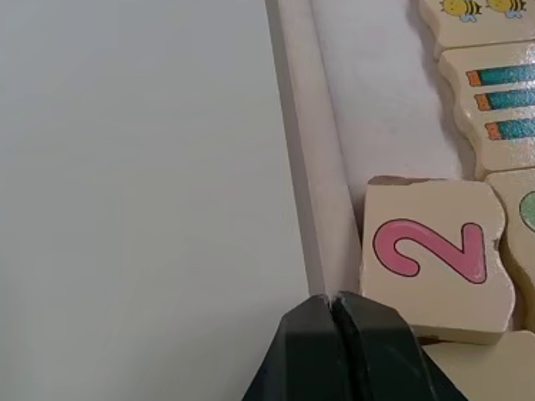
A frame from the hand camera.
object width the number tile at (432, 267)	2.7 cm.
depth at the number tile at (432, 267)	11.0 cm.
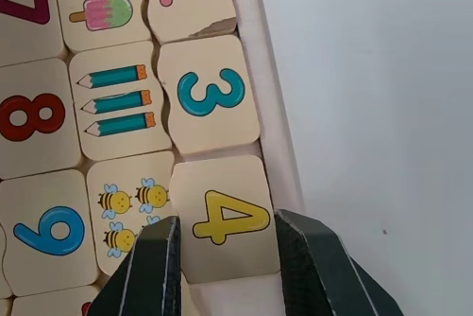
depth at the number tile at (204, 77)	11.5 cm.
